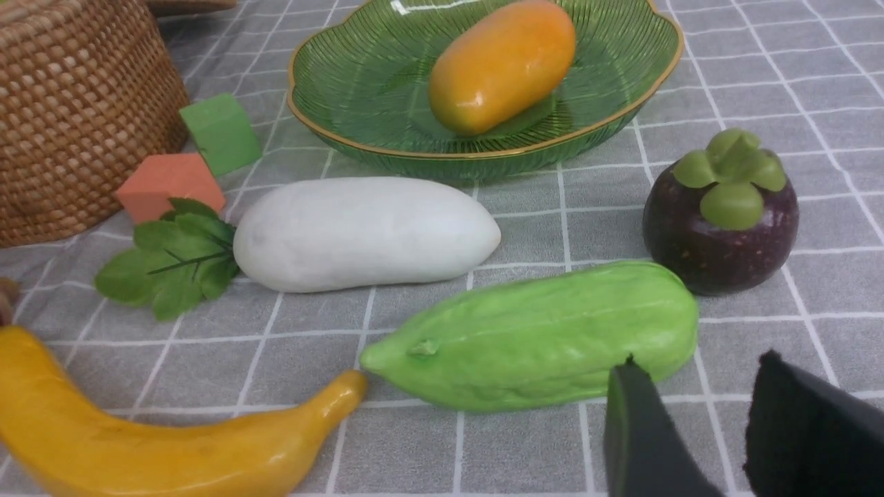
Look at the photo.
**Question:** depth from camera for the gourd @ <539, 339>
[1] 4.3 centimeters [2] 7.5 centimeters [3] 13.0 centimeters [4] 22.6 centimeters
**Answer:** 4

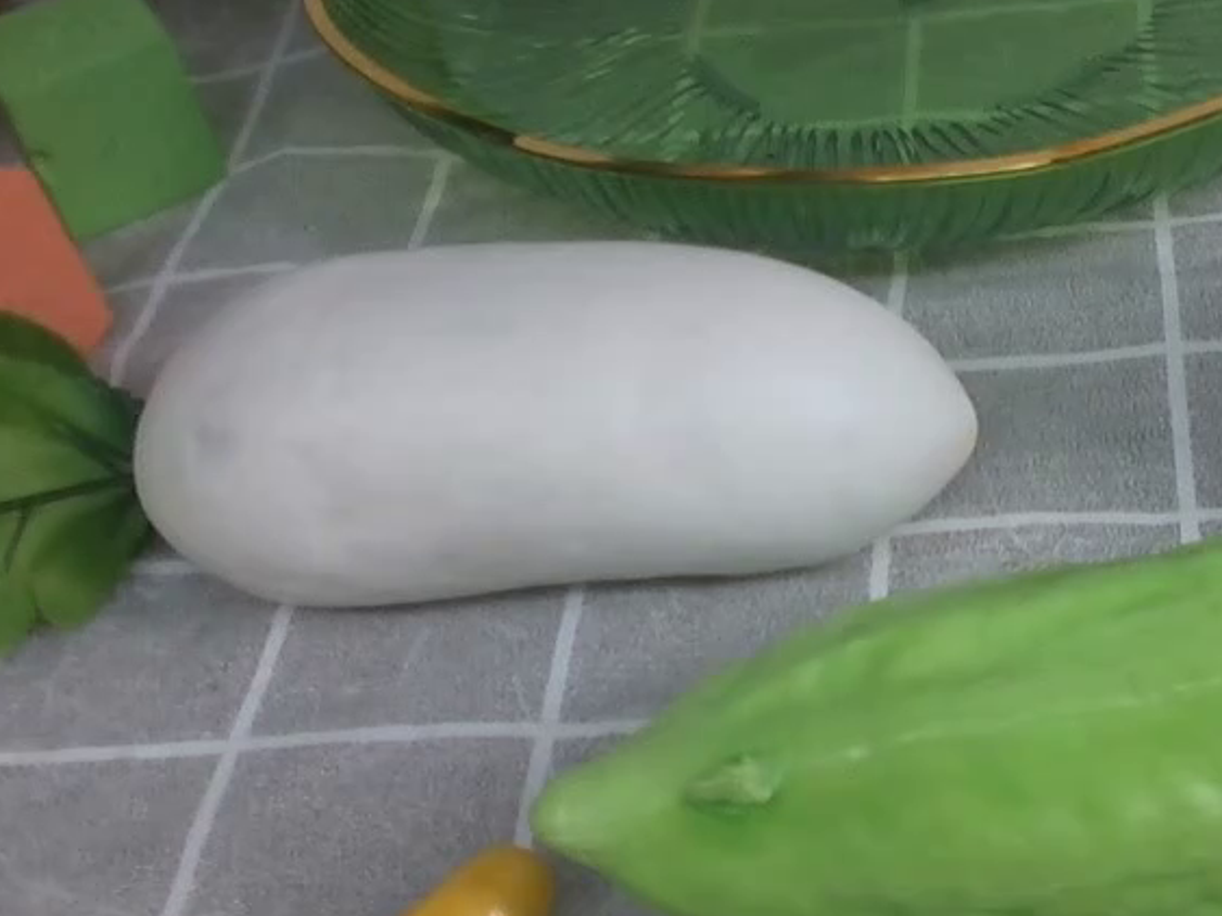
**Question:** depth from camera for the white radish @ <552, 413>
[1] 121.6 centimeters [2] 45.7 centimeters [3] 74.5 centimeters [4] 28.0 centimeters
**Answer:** 4

